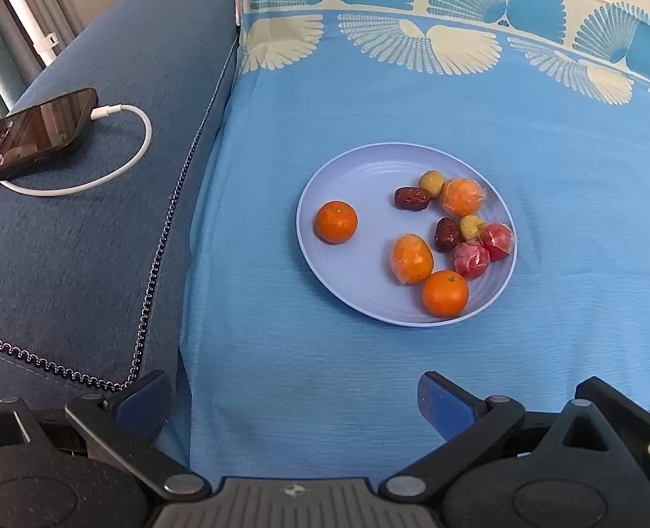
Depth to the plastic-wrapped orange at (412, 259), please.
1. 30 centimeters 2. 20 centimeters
1

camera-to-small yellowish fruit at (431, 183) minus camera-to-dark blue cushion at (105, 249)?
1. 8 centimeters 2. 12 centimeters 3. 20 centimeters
2

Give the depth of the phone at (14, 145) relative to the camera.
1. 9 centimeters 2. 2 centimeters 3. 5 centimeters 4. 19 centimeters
4

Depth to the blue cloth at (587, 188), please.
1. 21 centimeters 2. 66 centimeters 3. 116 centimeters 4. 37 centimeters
4

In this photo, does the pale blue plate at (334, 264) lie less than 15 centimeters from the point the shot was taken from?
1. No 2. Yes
1

